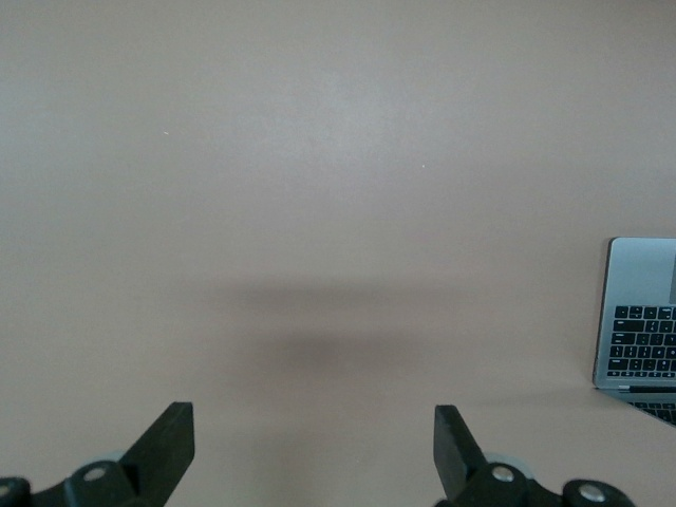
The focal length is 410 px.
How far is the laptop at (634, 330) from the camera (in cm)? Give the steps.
True size: about 23.1 cm
Edge pixels: (634, 238), (634, 406)
Size in the image = 406 - 238 = 168 px
Depth = focal length * true size / size in the image = 410 * 23.1 / 168 = 56.4 cm
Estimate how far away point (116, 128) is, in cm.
51.4
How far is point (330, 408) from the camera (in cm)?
56.9
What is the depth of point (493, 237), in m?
0.533
